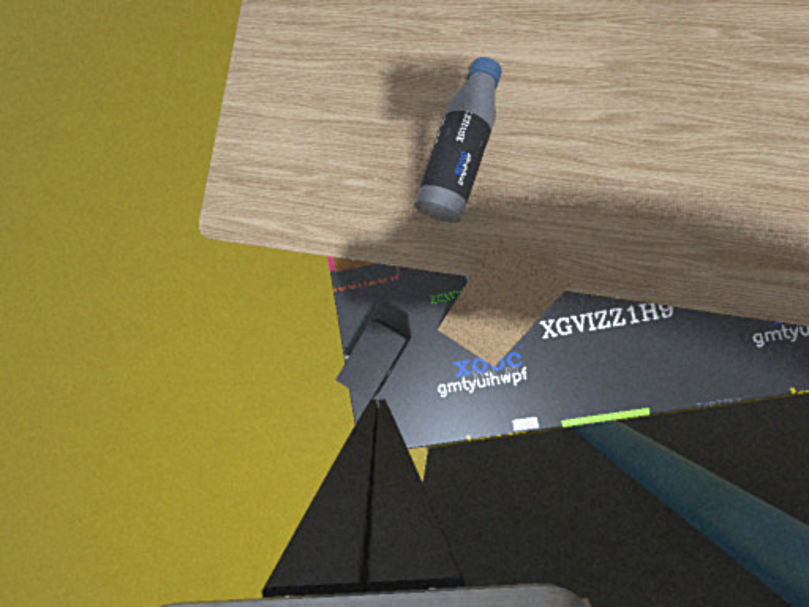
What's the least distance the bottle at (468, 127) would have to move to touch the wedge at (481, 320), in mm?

39

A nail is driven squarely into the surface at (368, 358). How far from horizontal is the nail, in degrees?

90

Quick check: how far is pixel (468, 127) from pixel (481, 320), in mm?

171

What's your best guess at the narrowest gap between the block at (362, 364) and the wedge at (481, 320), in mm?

27

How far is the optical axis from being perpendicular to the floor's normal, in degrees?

82

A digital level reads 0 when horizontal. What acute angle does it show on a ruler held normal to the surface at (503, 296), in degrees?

46

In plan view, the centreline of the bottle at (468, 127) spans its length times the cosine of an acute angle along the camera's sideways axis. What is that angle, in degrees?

71

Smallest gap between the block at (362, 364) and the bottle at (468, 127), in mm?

114

